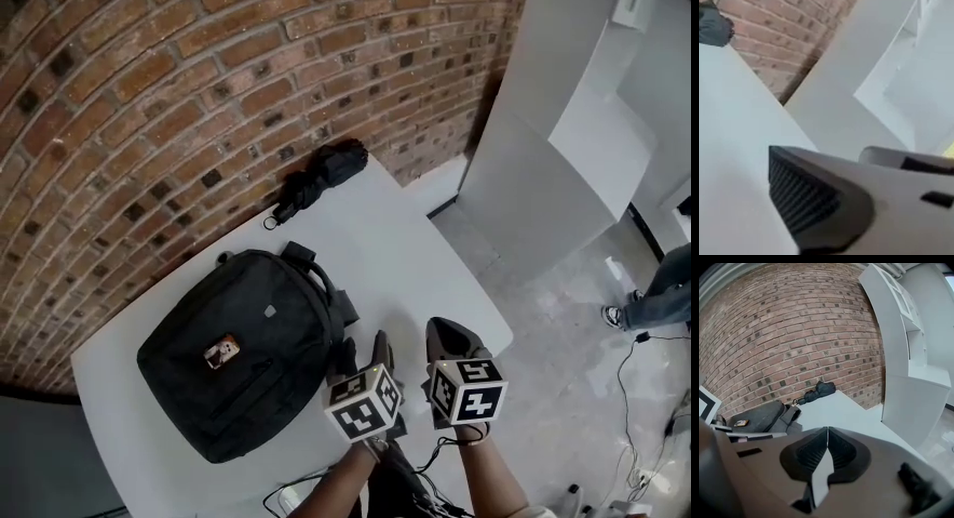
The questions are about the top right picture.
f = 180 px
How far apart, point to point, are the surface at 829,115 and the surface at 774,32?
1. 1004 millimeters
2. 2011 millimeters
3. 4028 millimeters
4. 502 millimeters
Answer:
4. 502 millimeters
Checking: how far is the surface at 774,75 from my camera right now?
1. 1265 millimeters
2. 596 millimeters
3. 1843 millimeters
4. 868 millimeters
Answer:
4. 868 millimeters
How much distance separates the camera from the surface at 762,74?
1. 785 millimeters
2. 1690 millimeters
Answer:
1. 785 millimeters
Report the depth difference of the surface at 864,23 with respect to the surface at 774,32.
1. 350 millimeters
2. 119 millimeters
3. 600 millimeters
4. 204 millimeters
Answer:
4. 204 millimeters
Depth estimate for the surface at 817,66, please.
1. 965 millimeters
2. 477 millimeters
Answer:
1. 965 millimeters
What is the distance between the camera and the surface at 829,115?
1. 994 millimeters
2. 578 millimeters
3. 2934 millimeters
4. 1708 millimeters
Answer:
1. 994 millimeters
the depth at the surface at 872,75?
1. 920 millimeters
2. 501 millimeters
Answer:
1. 920 millimeters
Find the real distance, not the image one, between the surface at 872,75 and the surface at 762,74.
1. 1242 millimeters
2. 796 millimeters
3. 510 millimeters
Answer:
3. 510 millimeters
